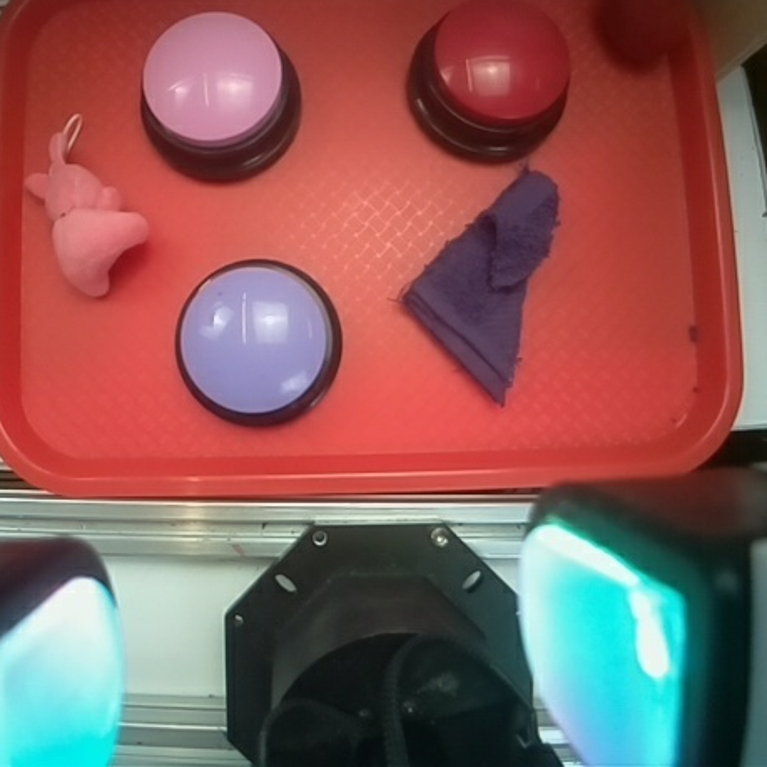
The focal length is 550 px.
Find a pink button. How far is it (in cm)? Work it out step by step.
Position in the image: (213, 69)
Opposite edges: (144, 79), (281, 79)
Span in the image = 281 - 144 = 137 px
Actual span ≈ 7.3 cm
Depth = focal length × actual span / span in the image = 550 × 7.3 / 137 = 29.3 cm
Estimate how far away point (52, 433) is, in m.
0.308
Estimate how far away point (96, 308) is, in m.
0.312
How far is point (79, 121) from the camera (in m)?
0.316
